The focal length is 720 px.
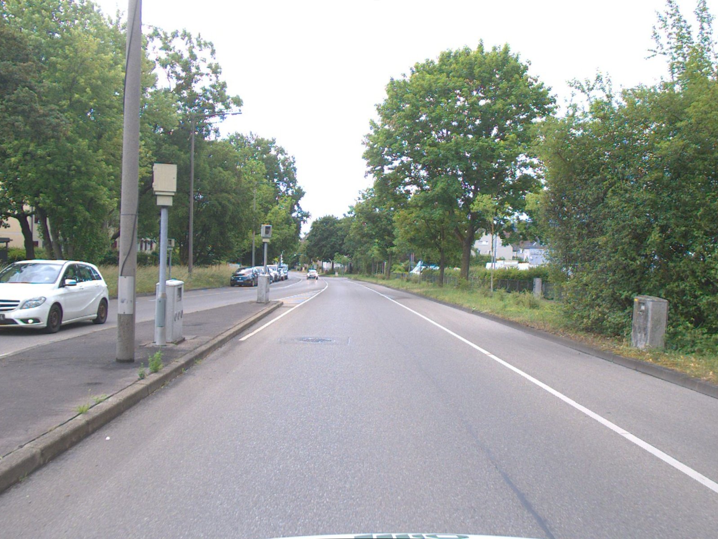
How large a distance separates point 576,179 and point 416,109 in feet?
83.8

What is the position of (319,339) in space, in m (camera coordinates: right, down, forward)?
(-0.82, 1.39, 15.19)

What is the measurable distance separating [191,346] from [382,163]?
34009mm

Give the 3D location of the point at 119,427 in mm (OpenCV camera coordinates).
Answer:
(-2267, 1422, 6903)

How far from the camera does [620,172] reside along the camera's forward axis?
14601mm

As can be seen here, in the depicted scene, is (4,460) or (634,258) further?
(634,258)

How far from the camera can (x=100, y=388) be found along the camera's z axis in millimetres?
8080

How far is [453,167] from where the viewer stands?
3823 centimetres

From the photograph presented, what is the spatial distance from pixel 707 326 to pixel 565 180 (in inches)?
195

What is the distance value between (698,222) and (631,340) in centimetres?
239

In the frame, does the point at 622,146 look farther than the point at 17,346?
Yes

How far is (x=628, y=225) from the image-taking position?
13.9 m

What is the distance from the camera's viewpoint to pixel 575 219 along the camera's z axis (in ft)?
51.8

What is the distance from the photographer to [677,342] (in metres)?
12.8

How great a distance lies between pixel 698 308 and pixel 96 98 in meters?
29.6

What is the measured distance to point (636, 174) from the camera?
534 inches

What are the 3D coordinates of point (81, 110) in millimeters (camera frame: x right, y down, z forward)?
(-13061, -7152, 34429)

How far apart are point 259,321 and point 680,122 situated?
11205mm

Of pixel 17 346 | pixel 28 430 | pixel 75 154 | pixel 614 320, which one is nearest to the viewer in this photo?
pixel 28 430

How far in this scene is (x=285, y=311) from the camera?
23.5 metres

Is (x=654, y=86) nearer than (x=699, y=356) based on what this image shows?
No

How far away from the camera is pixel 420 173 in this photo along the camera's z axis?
48.7 m

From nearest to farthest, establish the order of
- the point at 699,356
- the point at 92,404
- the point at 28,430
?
the point at 28,430 → the point at 92,404 → the point at 699,356
